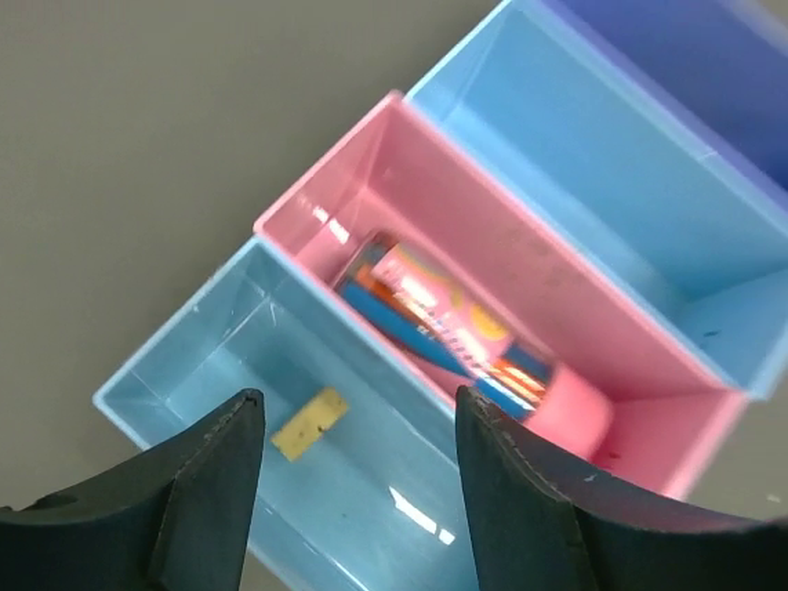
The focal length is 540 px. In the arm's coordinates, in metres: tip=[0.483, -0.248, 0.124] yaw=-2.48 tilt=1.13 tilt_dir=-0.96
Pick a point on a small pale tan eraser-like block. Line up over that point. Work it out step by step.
Small pale tan eraser-like block: at (326, 408)
Spot straight below the gripper: (337, 429)
Offset right in the image ≈ -0.006 m
Offset up in the image ≈ 0.006 m
Image right, in the arm's axes = (cos(yaw), sin(yaw)) = (cos(-2.48), sin(-2.48)) = (-0.789, -0.614)
Image up, in the arm's axes = (-sin(yaw), cos(yaw)) = (0.614, -0.789)
Move = offset right * image right + offset up * image up = -0.006 * (-0.789, -0.614) + 0.006 * (0.614, -0.789) = (0.008, -0.001) m
Target = tip + move = (0.483, -0.248) + (0.008, -0.001) = (0.491, -0.249) m
Length of the move = sqrt(0.008^2 + (-0.001)^2) = 0.008 m
Lined up before moving (within 0.02 m)? 0.008 < 0.02, so yes
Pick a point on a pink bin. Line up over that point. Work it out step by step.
Pink bin: at (394, 176)
Spot straight below the gripper: (337, 429)
Offset right in the image ≈ 0.021 m
Offset up in the image ≈ 0.107 m
Image right, in the arm's axes = (cos(yaw), sin(yaw)) = (cos(-2.48), sin(-2.48)) = (-0.789, -0.614)
Image up, in the arm's axes = (-sin(yaw), cos(yaw)) = (0.614, -0.789)
Move = offset right * image right + offset up * image up = 0.021 * (-0.789, -0.614) + 0.107 * (0.614, -0.789) = (0.049, -0.097) m
Target = tip + move = (0.483, -0.248) + (0.049, -0.097) = (0.532, -0.345) m
Length of the move = sqrt(0.049^2 + (-0.097)^2) = 0.109 m
Lined up before moving (within 0.02 m)? 0.109 >= 0.02, so no
